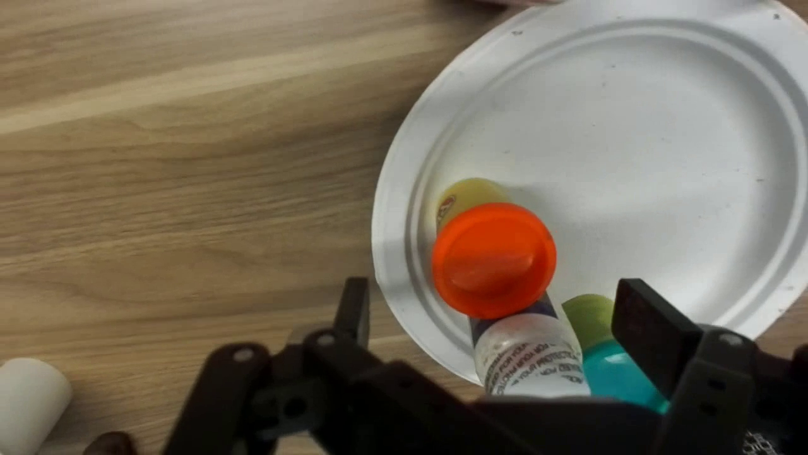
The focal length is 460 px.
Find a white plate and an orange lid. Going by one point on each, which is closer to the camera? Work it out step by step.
White plate: pixel (621, 105), depth ≈ 20.9 cm
Orange lid: pixel (495, 247), depth ≈ 18.0 cm
Comparison: 18.0 < 20.9
Closer: orange lid
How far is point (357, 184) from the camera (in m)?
0.233
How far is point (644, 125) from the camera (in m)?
0.213
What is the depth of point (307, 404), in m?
0.114
